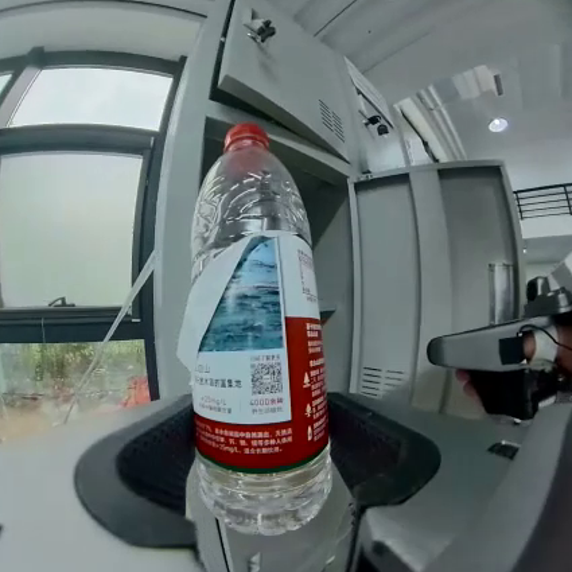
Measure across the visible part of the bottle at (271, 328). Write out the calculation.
Real span ≈ 5.7 cm
Edge pixels: (205, 333), (319, 325)
Apparent span = √((319 - 205)² + (333 - 325)²) = 114 px
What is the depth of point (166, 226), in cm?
16.5
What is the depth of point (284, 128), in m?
0.23
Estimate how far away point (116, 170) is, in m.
0.71
